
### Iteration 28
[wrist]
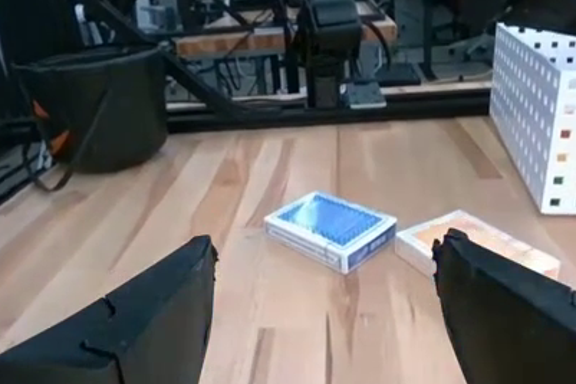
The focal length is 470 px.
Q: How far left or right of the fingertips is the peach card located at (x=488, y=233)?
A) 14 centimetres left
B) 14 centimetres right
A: B

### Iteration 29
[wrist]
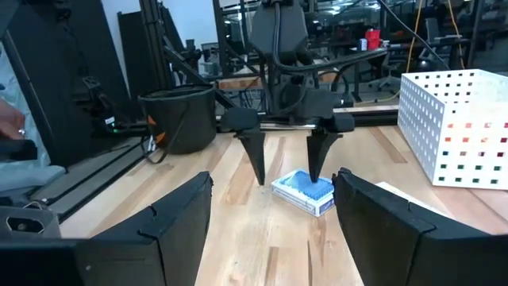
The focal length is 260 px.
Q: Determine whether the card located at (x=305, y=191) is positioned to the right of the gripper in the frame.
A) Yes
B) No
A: A
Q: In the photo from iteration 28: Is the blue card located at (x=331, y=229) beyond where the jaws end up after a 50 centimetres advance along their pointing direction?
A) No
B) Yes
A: A
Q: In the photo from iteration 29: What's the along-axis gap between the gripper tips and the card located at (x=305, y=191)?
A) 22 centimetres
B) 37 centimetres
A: A
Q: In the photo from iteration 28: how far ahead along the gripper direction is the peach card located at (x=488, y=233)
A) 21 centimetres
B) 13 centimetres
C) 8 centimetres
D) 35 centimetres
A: A
